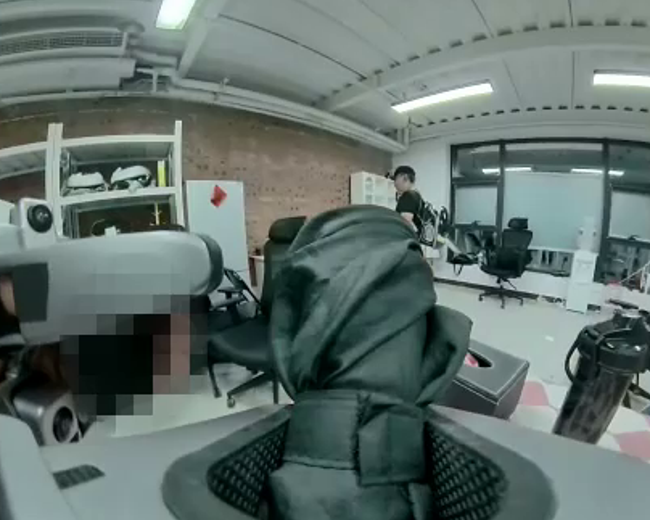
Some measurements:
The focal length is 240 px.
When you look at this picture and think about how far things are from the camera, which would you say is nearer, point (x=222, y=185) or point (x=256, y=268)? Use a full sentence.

Looking at point (x=222, y=185) and point (x=256, y=268), what sits nearer the lens is point (x=222, y=185).

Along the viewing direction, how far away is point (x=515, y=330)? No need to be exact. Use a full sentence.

Point (x=515, y=330) appears at a camera distance of 206 centimeters.

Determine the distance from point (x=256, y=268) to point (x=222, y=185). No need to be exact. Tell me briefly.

Straight-line distance, point (x=256, y=268) to point (x=222, y=185): 112 centimeters.

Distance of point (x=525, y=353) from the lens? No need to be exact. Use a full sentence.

Point (x=525, y=353) is at a depth of 161 centimeters.

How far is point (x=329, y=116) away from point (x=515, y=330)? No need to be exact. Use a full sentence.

Point (x=329, y=116) and point (x=515, y=330) are 353 centimeters apart.

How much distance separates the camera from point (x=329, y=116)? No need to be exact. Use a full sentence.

Relative to the camera, point (x=329, y=116) sits at a depth of 311 centimeters.

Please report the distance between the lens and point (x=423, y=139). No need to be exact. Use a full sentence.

From the viewpoint of this photo, point (x=423, y=139) is 420 centimeters away.

